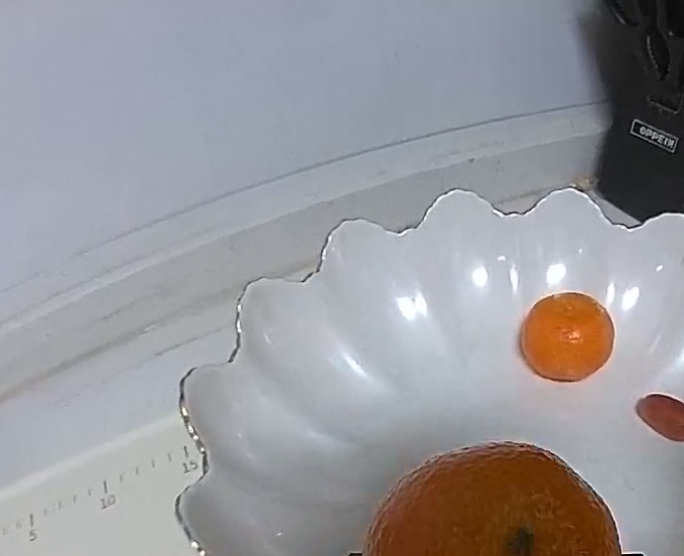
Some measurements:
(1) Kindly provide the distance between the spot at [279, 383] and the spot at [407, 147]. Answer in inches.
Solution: 8.5
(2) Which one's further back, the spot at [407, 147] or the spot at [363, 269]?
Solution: spot at [407, 147]
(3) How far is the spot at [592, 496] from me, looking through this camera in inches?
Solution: 3.6
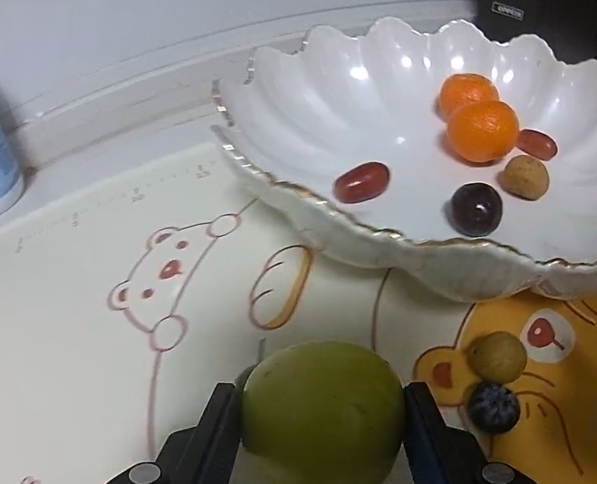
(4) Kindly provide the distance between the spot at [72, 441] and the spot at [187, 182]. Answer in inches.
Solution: 7.4
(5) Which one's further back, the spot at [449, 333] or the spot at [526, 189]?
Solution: spot at [526, 189]
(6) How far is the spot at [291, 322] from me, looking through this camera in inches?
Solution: 7.7
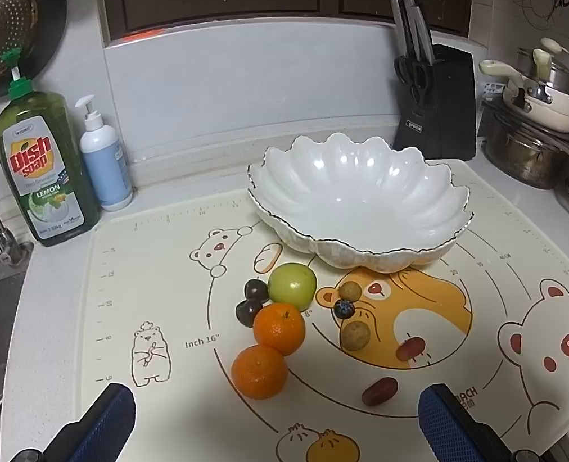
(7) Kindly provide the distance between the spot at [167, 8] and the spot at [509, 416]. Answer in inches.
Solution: 28.1
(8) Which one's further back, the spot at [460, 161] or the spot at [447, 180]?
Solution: spot at [460, 161]
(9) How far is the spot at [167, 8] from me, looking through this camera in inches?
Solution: 18.5
